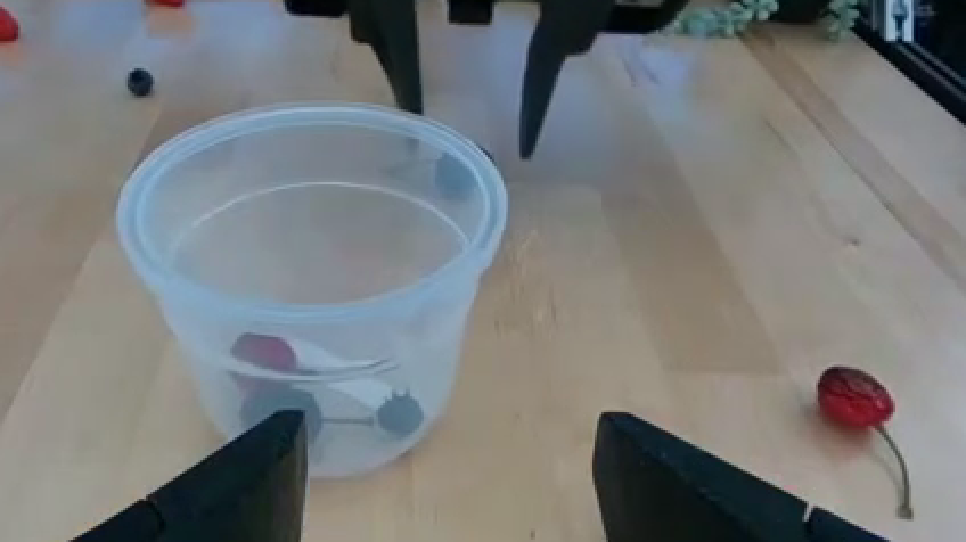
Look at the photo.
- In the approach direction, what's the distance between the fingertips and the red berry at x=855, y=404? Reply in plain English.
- 0.127 m.
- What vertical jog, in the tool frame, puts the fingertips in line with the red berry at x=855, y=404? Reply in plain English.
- In the gripper frame, the vertical correction needed to align with the red berry at x=855, y=404 is 0.056 m down.
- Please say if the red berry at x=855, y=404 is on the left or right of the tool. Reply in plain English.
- Confirmed: right.
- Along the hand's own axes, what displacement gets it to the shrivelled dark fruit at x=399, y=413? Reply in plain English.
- You'd move 0.007 m to the left, 0.045 m down and 0.099 m forward.
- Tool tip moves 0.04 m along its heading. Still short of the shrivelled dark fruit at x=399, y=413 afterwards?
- yes
